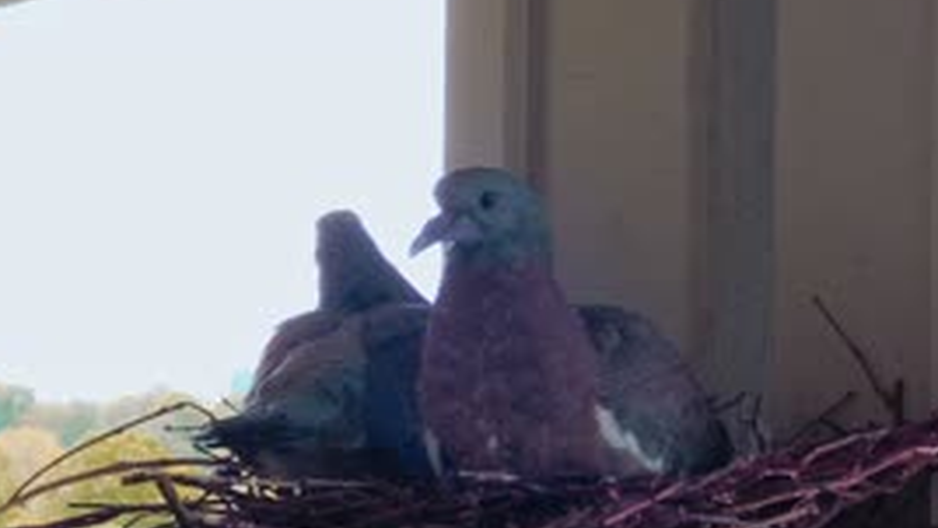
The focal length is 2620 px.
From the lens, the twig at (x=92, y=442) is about 1.71 metres away.
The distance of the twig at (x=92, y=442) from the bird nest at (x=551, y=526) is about 0.38 metres.
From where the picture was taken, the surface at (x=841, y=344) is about 1.69 metres away.
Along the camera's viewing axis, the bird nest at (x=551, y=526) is 1.46 metres out.
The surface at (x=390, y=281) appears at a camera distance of 2.33 metres.
